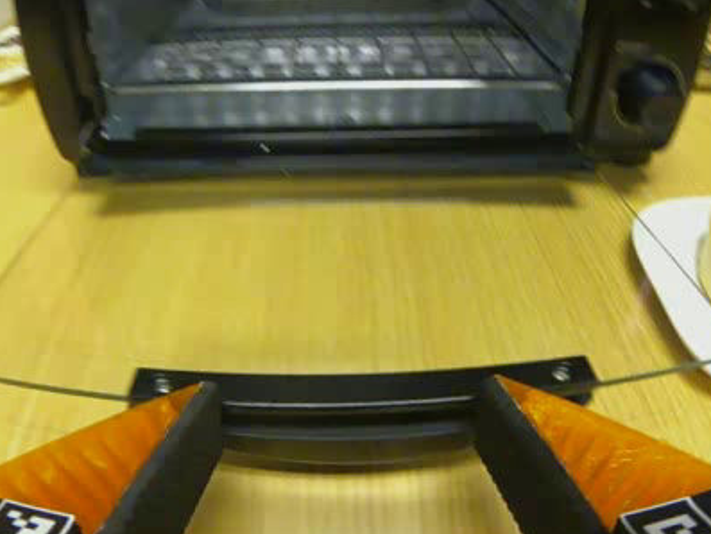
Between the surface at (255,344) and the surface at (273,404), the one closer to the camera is the surface at (273,404).
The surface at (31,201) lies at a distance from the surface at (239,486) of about 21 centimeters.
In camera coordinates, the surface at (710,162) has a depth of 30 centimeters.
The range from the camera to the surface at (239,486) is 17 centimeters.
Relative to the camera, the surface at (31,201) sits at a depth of 28 centimeters.
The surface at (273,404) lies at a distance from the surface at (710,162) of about 30 centimeters.
